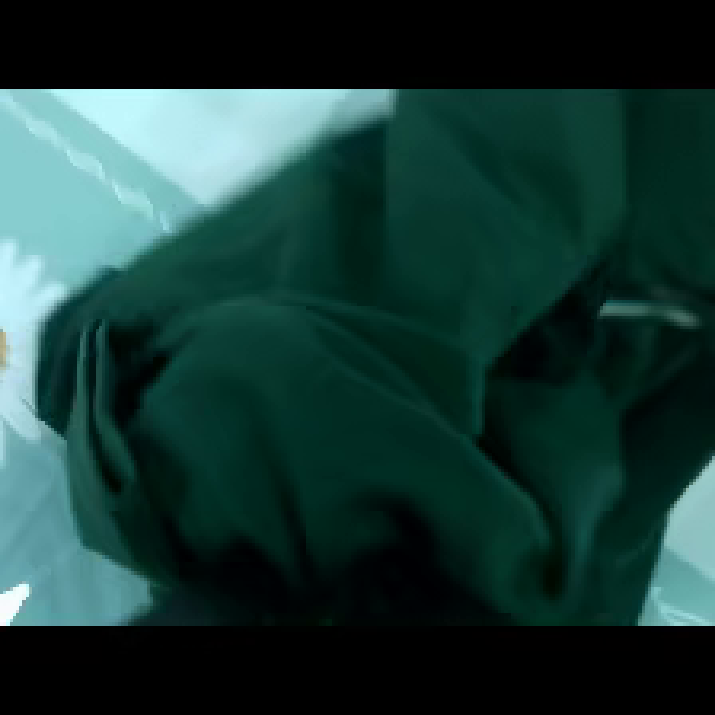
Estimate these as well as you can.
From the lens, the spot at pixel x=27, y=368 is about 36.8 cm away.
The scene depth at the spot at pixel x=193, y=592 is 14.4 cm.
The estimated distance from the spot at pixel x=71, y=285 to the spot at pixel x=633, y=142 is 25.9 cm.
The z-distance from the camera to the spot at pixel x=426, y=240 is 27.4 cm.
